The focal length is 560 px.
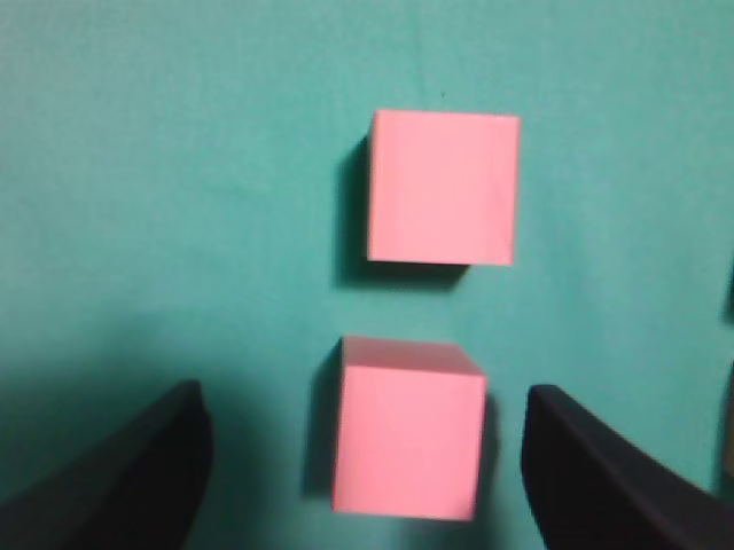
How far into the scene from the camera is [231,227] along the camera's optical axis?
5.47 inches

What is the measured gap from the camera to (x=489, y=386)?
0.144 meters

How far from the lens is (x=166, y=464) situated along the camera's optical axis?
0.095 metres

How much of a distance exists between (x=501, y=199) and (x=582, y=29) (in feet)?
0.189

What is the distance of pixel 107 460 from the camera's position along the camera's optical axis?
0.276 ft

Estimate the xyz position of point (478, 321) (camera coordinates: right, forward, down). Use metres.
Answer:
(0.028, 0.143, 0.017)

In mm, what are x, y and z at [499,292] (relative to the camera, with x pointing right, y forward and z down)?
(33, 143, 10)

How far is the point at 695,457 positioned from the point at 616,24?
0.113 m

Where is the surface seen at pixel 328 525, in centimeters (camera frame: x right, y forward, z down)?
(-1.0, 14.3, 6.8)

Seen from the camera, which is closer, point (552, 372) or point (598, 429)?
point (598, 429)

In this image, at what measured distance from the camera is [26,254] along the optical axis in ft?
0.449

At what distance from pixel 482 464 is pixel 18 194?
5.23 inches

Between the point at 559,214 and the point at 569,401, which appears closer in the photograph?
the point at 569,401

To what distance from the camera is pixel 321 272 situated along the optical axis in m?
0.141

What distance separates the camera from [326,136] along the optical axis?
0.139m

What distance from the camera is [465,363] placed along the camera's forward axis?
125 millimetres

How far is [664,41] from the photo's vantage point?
142 millimetres

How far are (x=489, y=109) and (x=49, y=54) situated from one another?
0.352ft

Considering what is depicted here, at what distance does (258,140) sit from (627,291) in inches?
3.97

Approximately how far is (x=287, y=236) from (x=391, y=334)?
0.036 metres

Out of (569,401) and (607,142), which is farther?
(607,142)
